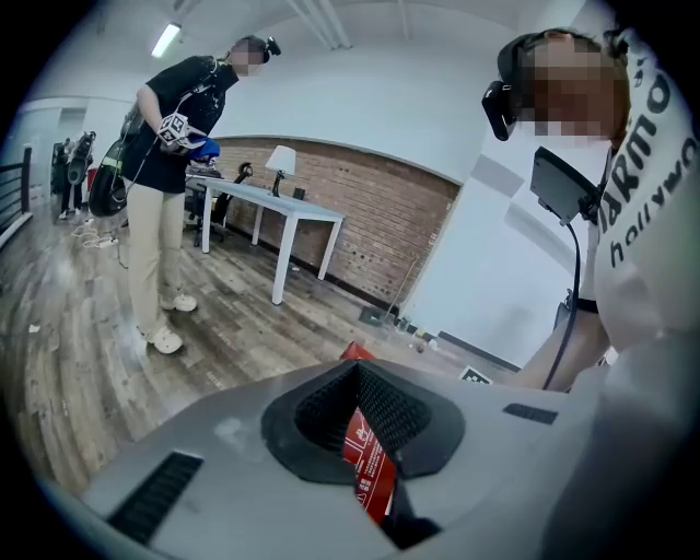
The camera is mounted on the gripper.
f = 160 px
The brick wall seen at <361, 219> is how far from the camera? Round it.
1.60 m

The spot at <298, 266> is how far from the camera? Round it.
1.93 m

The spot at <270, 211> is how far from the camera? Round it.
1.88 m

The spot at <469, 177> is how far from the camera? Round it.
1.04 m

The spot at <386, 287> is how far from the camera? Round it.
1.70 m

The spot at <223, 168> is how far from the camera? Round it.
1.96 m

